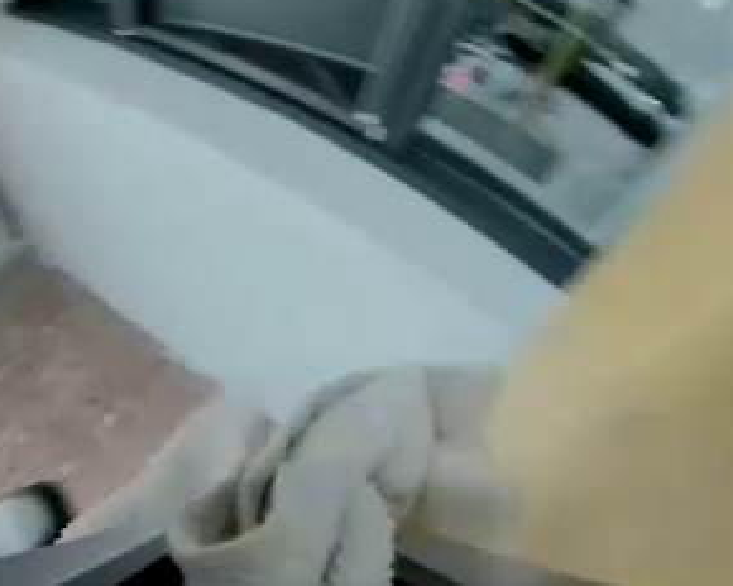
closer one? point (104, 334) / point (327, 322)
=> Going with point (327, 322).
What is the depth value of point (26, 339) in mm?
=> 1149 mm or so.
what is the distance from camera to point (92, 405) minus the distance to point (436, 200)
I need it in mm.
=> It's 234 mm farther away.
Could you work out the distance between point (436, 200) and point (26, 339) in mm?
=> About 1590 mm.
I'm wondering how far point (327, 322) is from point (92, 405). I need it in mm.
=> Roughly 1004 mm in a straight line.
Tell me the distance from the viewpoint to point (246, 61). I need it in mm.
=> It's 857 mm away.
How far away does point (218, 11) sit from the point where this was shot in mm?
=> I'd estimate 933 mm.
